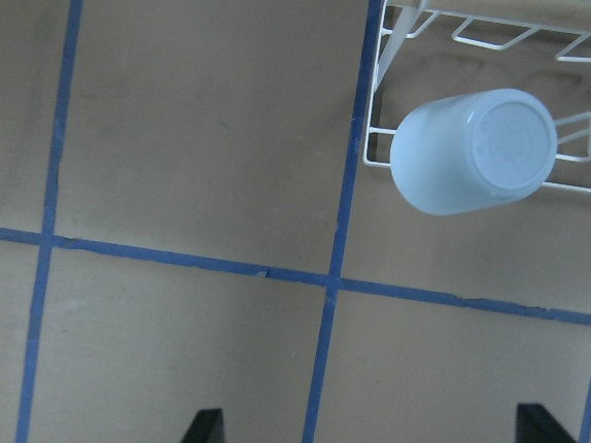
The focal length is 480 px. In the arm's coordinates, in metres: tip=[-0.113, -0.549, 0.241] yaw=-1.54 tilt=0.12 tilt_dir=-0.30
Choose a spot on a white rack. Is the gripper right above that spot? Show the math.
White rack: at (406, 27)
Spot straight below the gripper: (336, 313)
Error right in the picture ≈ 0.035 m
Error up in the picture ≈ 0.173 m
Picture right, in the arm's axes = (cos(yaw), sin(yaw)) = (cos(-1.54), sin(-1.54)) = (0.031, -1.000)
Picture up, in the arm's axes = (-sin(yaw), cos(yaw)) = (1.000, 0.031)
Move = error right · picture right + error up · picture up = 0.035 · (0.031, -1.000) + 0.173 · (1.000, 0.031) = (0.174, -0.030) m
Target = tip + move = (-0.113, -0.549) + (0.174, -0.030) = (0.061, -0.579) m
Length of the move = √(0.174² + (-0.030)²) = 0.177 m
Lined up (within 0.02 m)? 0.177 ≥ 0.02, so no
